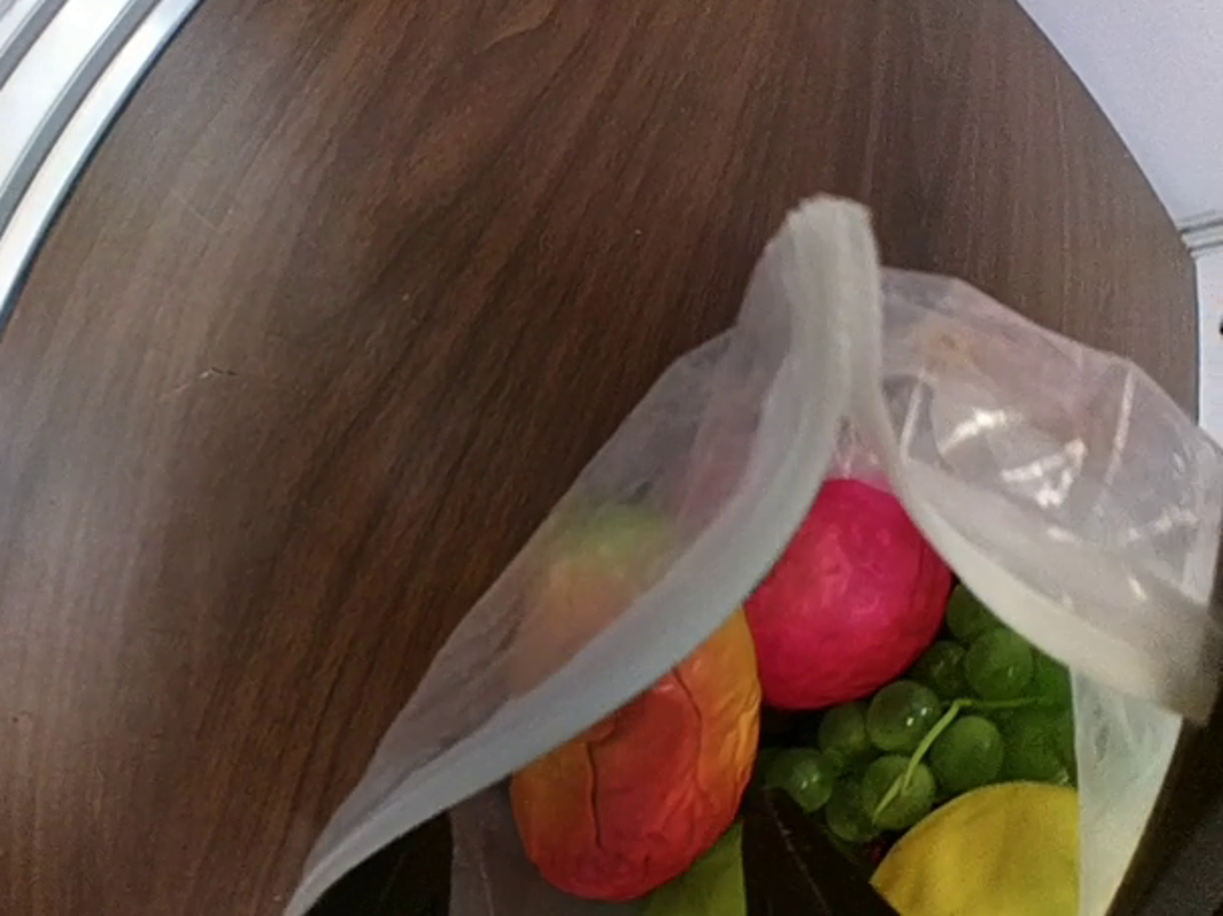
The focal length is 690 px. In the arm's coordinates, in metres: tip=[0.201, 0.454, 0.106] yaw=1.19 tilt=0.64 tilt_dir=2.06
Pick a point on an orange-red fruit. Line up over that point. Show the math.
Orange-red fruit: at (638, 773)
Going straight down, the gripper lands at: (453, 690)
Offset right in the picture: about 0.023 m
Offset up in the picture: about -0.007 m
Picture right, in the arm's axes = (cos(yaw), sin(yaw)) = (cos(1.19), sin(1.19)) = (0.372, 0.928)
Picture up, in the arm's axes = (-sin(yaw), cos(yaw)) = (-0.928, 0.372)
Move = offset right * picture right + offset up * picture up = 0.023 * (0.372, 0.928) + (-0.007) * (-0.928, 0.372) = (0.015, 0.019) m
New position = tip + move = (0.201, 0.454) + (0.015, 0.019) = (0.216, 0.473) m
Distance to move = sqrt(0.015^2 + 0.019^2) = 0.024 m
Already lined up (within 0.02 m)? 0.024 >= 0.02, so no
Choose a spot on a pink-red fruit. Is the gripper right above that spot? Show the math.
Pink-red fruit: at (850, 596)
Going straight down, the gripper lands at: (453, 690)
Offset right in the picture: about 0.077 m
Offset up in the picture: about 0.025 m
Picture right, in the arm's axes = (cos(yaw), sin(yaw)) = (cos(1.19), sin(1.19)) = (0.372, 0.928)
Picture up, in the arm's axes = (-sin(yaw), cos(yaw)) = (-0.928, 0.372)
Move = offset right * picture right + offset up * picture up = 0.077 * (0.372, 0.928) + 0.025 * (-0.928, 0.372) = (0.005, 0.081) m
New position = tip + move = (0.201, 0.454) + (0.005, 0.081) = (0.206, 0.535) m
Distance to move = sqrt(0.005^2 + 0.081^2) = 0.081 m
Lined up (within 0.02 m)? 0.081 >= 0.02, so no
